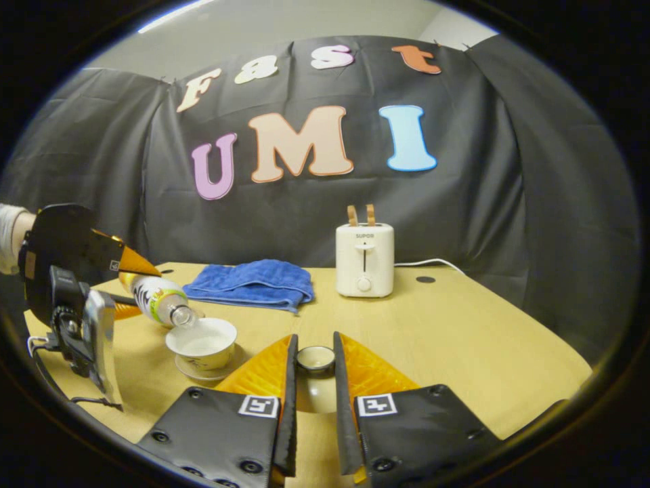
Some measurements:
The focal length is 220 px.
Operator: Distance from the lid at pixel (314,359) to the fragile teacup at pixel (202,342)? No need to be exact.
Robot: I'd say 16 centimetres.
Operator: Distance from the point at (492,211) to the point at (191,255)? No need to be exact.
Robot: I'd say 126 centimetres.
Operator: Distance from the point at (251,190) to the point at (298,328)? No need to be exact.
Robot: I'd say 67 centimetres.
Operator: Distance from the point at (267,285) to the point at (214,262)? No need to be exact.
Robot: I'd say 57 centimetres.
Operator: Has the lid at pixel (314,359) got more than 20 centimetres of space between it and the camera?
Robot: No.
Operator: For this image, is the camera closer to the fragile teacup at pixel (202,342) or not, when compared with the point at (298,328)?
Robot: Yes.
